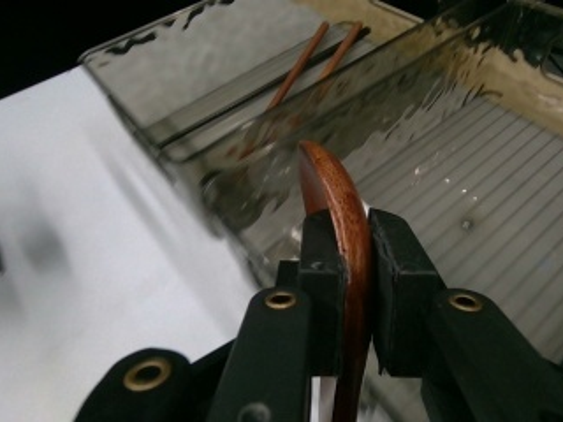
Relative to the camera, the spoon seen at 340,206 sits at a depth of 9.1 cm.
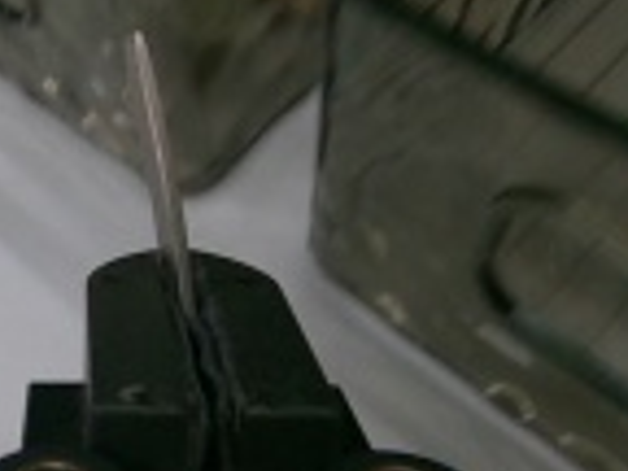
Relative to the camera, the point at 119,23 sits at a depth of 15.5 cm.
